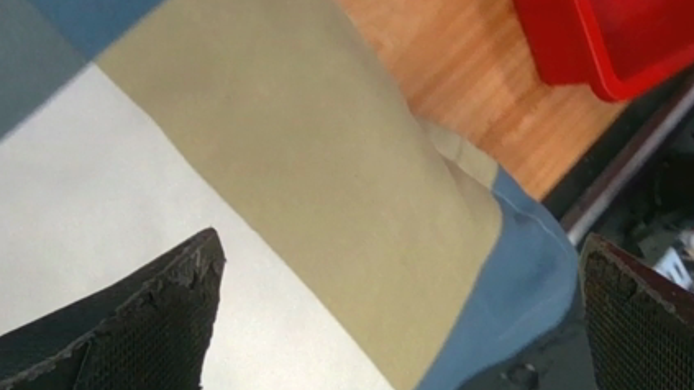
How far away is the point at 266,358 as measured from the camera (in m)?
0.279

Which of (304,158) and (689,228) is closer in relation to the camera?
(304,158)

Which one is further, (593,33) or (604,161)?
(604,161)

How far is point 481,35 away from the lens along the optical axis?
0.505 metres

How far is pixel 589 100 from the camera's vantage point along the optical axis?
21.79 inches

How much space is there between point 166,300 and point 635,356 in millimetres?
76

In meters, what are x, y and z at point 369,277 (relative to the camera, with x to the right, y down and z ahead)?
(0.010, 0.035, 0.305)

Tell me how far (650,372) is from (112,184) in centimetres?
19.3

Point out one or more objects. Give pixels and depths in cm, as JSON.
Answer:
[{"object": "pillow", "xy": [105, 87], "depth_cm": 24.8}]

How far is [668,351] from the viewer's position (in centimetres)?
9.7

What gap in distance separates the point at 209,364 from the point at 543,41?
35.2 centimetres

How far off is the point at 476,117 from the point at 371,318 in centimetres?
24.3

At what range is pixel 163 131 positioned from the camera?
0.846ft

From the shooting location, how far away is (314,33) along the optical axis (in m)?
0.303

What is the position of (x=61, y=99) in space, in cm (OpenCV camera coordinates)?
(-9.3, -3.2, 24.0)

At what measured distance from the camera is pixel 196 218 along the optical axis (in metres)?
0.264

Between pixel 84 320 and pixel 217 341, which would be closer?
pixel 84 320

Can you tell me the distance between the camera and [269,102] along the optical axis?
0.283 meters
